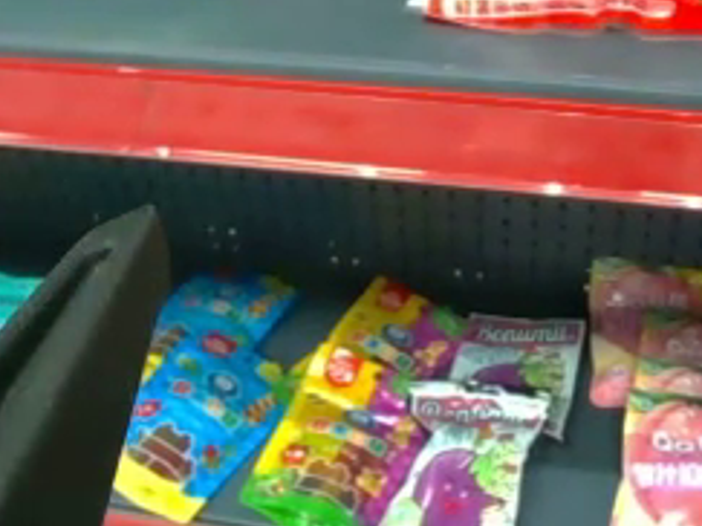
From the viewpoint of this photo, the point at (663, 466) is 67.0 centimetres away.
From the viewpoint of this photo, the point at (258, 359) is 81.4 centimetres away.
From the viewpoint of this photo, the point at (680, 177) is 37.7 centimetres away.
